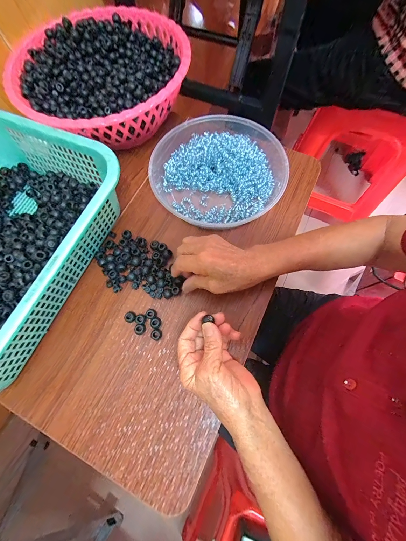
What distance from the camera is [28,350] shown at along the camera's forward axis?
0.981ft

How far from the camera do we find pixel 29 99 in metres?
0.377

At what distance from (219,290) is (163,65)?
1.450 ft

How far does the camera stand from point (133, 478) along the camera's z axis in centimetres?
27.1

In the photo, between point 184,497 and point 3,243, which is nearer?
point 184,497

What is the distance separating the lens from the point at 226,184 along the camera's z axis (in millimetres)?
381

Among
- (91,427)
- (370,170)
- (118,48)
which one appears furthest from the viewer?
(370,170)

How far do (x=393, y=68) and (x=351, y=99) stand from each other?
85 millimetres

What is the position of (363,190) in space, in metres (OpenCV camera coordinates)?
(0.825, -0.409, 1.127)

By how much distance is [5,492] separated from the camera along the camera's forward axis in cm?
76.1

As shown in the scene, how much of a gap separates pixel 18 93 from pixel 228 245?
0.443 m

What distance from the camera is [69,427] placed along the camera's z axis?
11.22 inches

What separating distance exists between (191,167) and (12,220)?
31.6 cm

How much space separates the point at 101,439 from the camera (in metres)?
0.284

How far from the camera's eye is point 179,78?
0.357 meters

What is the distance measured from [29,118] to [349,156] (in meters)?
1.359

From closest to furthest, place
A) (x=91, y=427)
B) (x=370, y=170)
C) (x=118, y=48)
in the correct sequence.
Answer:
(x=91, y=427), (x=118, y=48), (x=370, y=170)

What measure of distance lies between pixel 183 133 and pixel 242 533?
0.769 meters

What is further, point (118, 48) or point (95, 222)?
point (118, 48)

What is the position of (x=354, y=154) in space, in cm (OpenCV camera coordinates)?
(78.1, -59.7, 112.9)

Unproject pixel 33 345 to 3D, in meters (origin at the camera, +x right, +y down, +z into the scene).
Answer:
(-0.233, 0.103, 0.302)

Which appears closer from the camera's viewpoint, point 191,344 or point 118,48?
point 191,344

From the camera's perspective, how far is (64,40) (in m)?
0.413
